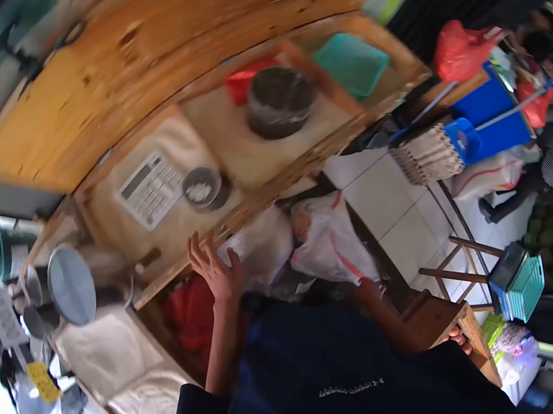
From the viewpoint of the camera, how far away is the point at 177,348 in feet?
1.936

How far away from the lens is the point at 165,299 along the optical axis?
0.707 meters

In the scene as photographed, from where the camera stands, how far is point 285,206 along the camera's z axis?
52.67 inches

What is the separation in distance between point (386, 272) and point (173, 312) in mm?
1257

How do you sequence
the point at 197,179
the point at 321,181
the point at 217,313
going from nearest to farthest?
the point at 217,313 < the point at 197,179 < the point at 321,181

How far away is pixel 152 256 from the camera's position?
23.03 inches

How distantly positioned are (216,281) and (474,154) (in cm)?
151.0

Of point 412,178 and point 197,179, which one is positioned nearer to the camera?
point 197,179

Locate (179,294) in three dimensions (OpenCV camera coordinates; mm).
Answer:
(-344, 300, 743)

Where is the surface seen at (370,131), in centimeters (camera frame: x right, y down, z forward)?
(38.8, -31.9, 90.7)

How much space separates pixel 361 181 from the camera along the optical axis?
1938mm

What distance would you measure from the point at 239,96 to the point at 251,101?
134 millimetres

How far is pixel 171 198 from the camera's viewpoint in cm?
63.5

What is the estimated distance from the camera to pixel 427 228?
4.698ft

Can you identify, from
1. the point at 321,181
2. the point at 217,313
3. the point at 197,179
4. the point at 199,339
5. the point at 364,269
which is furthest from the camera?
the point at 321,181

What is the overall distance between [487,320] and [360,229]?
1418mm

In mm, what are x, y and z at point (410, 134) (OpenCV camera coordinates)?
(845, -481, 1304)

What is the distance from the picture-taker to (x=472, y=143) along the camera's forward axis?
3.357 feet

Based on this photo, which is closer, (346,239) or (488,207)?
(346,239)

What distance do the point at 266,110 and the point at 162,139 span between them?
1.021ft

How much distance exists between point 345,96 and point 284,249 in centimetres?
75.8

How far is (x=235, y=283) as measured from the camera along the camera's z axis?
1.460 ft
